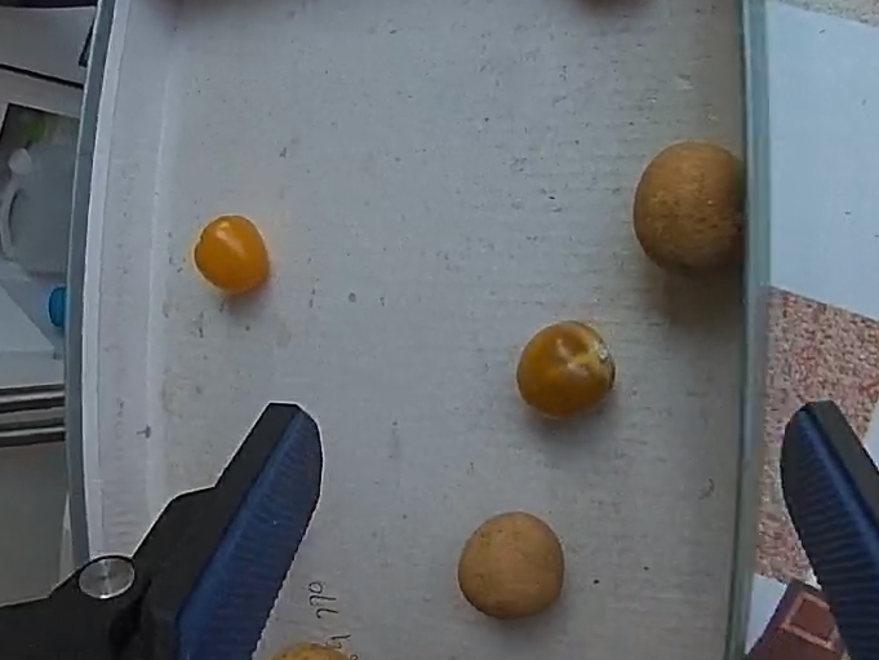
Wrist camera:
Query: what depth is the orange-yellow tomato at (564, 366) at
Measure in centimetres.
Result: 16.7 centimetres
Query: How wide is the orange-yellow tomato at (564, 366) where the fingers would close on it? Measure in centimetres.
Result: 2.2 centimetres
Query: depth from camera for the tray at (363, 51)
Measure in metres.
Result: 0.221 metres
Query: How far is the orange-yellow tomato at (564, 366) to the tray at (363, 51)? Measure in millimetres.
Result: 111 millimetres
